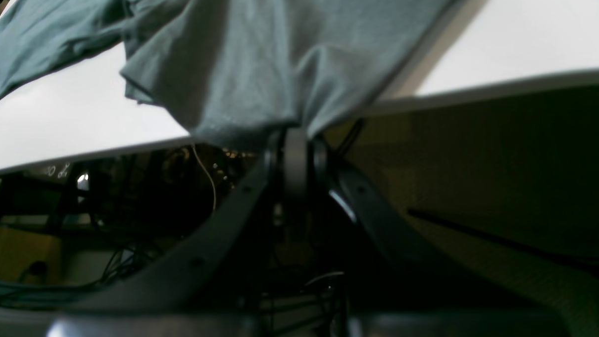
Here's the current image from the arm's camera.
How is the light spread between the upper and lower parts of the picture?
The tabletop at the top is brightly lit, while the area below it is dim and shadowy.

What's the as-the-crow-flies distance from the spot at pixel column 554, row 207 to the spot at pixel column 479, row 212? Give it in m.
0.149

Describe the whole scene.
A crumpled grey-green cloth lies on a white tabletop, and part of it hangs over or is pulled at the edge near a dark gripper. Below the table is a dim area with cables and other dark clutter.

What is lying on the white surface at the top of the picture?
It is a piece of crumpled grey-green cloth, possibly a garment.

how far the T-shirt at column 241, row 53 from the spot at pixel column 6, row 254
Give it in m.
1.476

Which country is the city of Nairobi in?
Kenya

